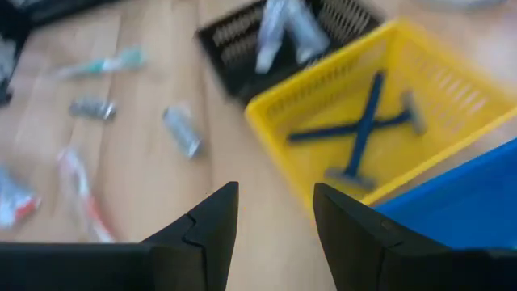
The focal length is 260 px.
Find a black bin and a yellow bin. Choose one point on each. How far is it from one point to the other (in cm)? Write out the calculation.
Black bin: pixel (347, 20), depth ≈ 26.8 cm
Yellow bin: pixel (318, 99), depth ≈ 24.1 cm
Gap in the image plane ≈ 9.4 cm
Depth gap = 26.8 - 24.1 = 2.7 cm
Straight-line distance = √(gap in the image plane² + depth gap²) = √(9.4² + 2.7²) = 9.8 cm
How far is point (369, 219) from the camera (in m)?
0.07
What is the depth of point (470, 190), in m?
0.19
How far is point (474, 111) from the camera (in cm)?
18.9
